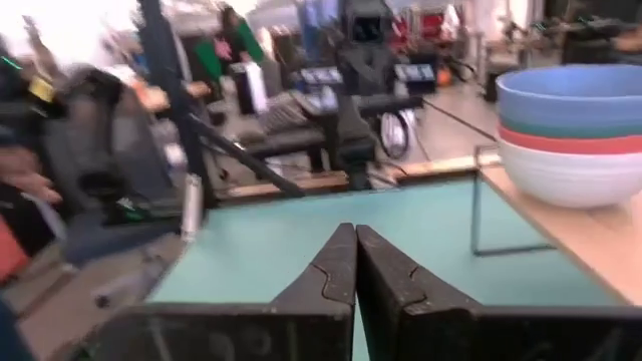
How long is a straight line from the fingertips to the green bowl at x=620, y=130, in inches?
approx 11.3 inches
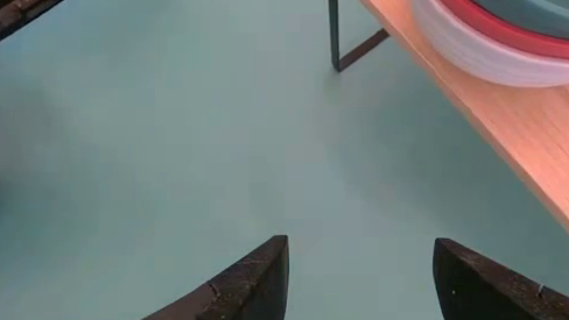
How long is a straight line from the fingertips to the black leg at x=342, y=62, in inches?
approx 13.3 inches
